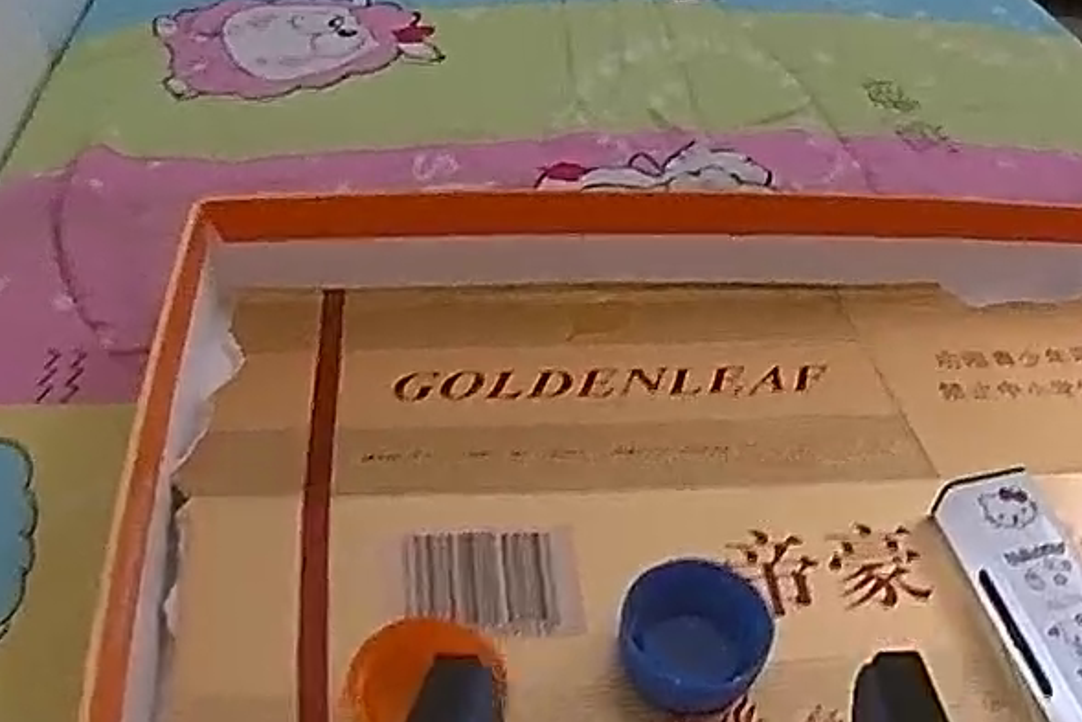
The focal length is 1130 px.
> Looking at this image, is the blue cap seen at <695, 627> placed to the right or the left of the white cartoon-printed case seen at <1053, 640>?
left
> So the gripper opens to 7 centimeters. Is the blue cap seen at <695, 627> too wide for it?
no
